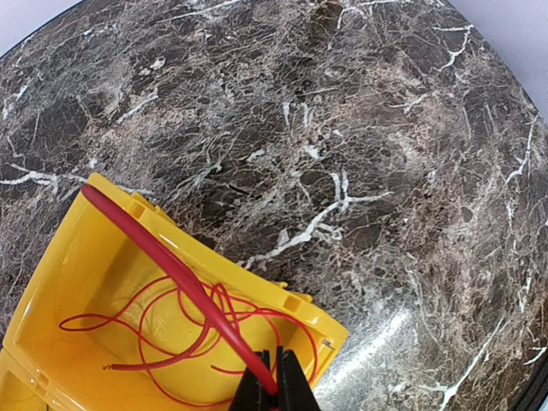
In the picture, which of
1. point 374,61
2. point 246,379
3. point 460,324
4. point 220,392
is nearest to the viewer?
point 246,379

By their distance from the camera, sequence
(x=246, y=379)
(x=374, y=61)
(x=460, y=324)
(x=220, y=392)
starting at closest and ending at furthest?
(x=246, y=379) < (x=220, y=392) < (x=460, y=324) < (x=374, y=61)

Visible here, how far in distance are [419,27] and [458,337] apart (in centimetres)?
36.5

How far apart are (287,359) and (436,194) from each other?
23.0cm

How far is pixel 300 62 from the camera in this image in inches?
10.11

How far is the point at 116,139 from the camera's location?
0.220m

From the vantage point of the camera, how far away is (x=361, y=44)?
273 mm

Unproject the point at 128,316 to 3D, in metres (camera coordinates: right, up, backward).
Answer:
(-0.102, -0.081, -0.190)

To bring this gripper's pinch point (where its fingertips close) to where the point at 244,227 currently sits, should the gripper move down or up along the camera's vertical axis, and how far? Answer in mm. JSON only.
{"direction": "up", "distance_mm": 39}

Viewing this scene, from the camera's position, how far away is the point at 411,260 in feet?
0.748

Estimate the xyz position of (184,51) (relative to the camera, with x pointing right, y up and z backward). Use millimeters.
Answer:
(-78, 147, -246)

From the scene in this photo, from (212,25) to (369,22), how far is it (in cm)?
18.1

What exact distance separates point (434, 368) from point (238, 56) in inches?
13.42

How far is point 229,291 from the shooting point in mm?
199

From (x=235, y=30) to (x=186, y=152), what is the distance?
0.141 metres

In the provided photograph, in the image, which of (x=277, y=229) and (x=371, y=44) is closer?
(x=277, y=229)

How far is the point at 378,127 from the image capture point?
9.91 inches

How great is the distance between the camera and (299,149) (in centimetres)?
23.7

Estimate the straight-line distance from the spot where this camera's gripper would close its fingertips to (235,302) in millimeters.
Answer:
111

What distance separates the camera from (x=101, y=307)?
0.188m

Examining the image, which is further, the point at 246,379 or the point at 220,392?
the point at 220,392

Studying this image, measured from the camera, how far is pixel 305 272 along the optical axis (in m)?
0.216

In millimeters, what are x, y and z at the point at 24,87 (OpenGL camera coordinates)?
(-257, 126, -219)

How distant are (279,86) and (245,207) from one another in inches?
4.49

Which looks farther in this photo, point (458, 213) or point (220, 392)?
point (458, 213)

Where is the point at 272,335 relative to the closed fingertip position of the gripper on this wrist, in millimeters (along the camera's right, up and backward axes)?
(2, -39, -108)

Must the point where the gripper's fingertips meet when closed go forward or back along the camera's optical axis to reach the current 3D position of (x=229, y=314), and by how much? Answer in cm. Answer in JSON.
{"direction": "forward", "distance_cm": 10.7}
